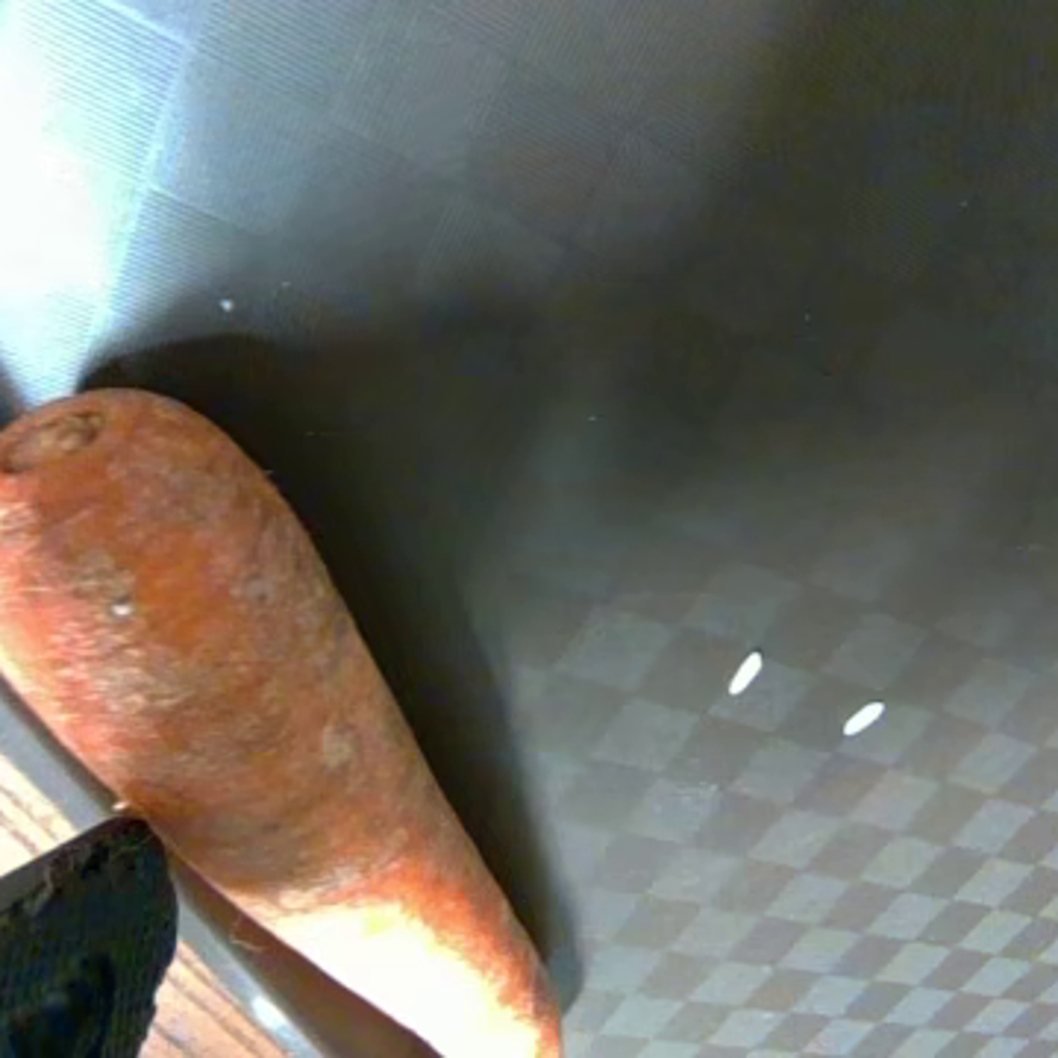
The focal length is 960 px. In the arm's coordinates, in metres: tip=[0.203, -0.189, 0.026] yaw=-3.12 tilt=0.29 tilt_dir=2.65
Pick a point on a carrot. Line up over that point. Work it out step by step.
Carrot: at (151, 603)
Going straight down, the gripper lands at: (537, 642)
Error right in the image: about -0.036 m
Error up in the image: about 0.033 m
Image right, in the arm's axes = (cos(yaw), sin(yaw)) = (cos(-3.12), sin(-3.12)) = (-1.000, -0.022)
Image up, in the arm's axes = (-sin(yaw), cos(yaw)) = (0.022, -1.000)
Move = error right * image right + error up * image up = -0.036 * (-1.000, -0.022) + 0.033 * (0.022, -1.000) = (0.037, -0.032) m
Goal = tip + move = (0.203, -0.189) + (0.037, -0.032) = (0.240, -0.221) m
Distance to move = sqrt(0.037^2 + (-0.032)^2) = 0.049 m
Lined up to begin with (within 0.02 m)? 0.049 >= 0.02, so no
